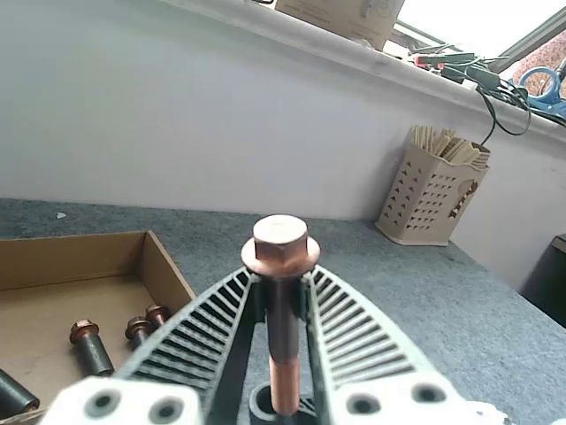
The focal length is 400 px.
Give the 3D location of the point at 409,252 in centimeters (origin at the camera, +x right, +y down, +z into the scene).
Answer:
(21.0, 6.8, 66.4)

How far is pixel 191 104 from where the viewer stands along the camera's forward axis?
1.534 ft

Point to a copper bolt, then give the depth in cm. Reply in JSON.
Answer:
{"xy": [280, 305], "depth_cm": 12.3}

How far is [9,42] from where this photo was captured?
0.36 meters

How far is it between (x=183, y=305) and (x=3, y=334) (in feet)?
0.41

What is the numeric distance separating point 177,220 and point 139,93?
158 mm

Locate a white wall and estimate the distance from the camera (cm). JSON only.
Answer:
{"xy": [177, 106], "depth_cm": 46.1}

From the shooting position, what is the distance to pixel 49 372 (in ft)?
0.89

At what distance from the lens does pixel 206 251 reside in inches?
18.40

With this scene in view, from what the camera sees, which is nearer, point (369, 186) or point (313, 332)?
point (313, 332)

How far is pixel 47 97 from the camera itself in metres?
0.40

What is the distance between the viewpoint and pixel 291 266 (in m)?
0.12

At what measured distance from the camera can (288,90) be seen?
0.52 meters

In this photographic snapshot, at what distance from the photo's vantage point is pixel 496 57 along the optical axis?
3.205 ft

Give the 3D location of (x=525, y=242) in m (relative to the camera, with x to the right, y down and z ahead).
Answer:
(0.643, 0.080, 1.061)

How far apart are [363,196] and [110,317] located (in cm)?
46.8

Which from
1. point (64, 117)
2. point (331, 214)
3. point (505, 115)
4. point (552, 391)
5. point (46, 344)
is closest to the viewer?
point (46, 344)

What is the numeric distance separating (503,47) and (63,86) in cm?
98.8

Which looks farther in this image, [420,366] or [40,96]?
[40,96]
